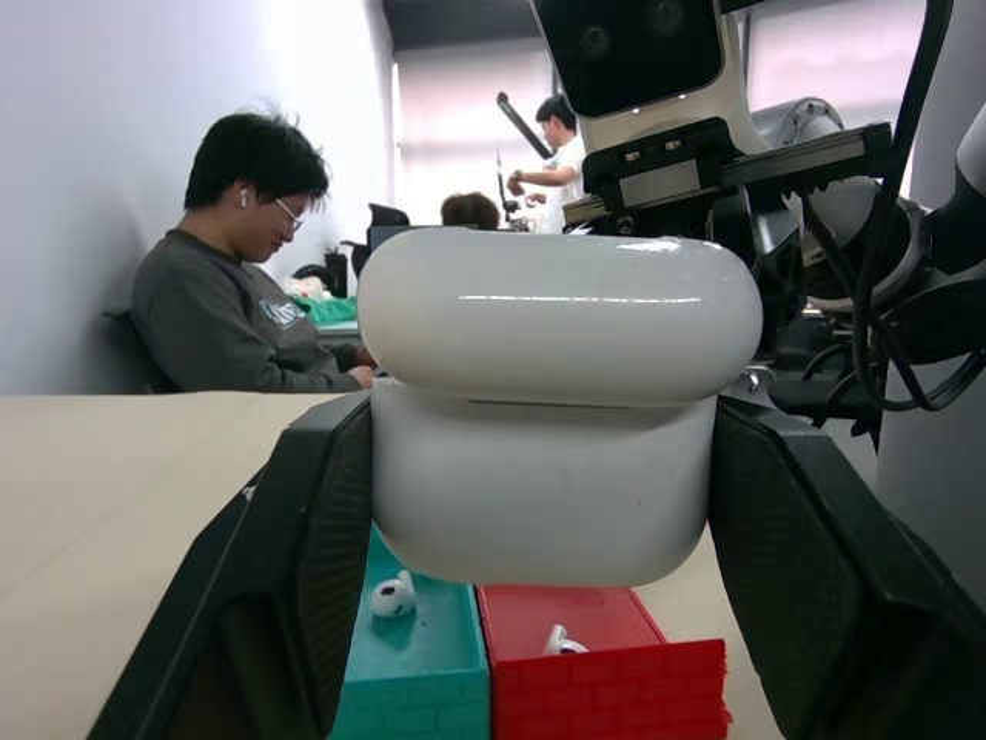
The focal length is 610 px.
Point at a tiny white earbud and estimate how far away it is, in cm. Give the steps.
Pixel: (392, 600)
Endpoints: (373, 594), (415, 594)
Size in the image = 415 - 373 = 42 px
True size ≈ 1.9 cm
Distance from the camera = focal length * true size / size in the image = 610 * 1.9 / 42 = 27.6 cm
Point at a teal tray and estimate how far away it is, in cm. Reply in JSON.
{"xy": [405, 705], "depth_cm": 18.1}
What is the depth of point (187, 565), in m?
0.063
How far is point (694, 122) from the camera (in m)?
0.158
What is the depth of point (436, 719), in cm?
18.3
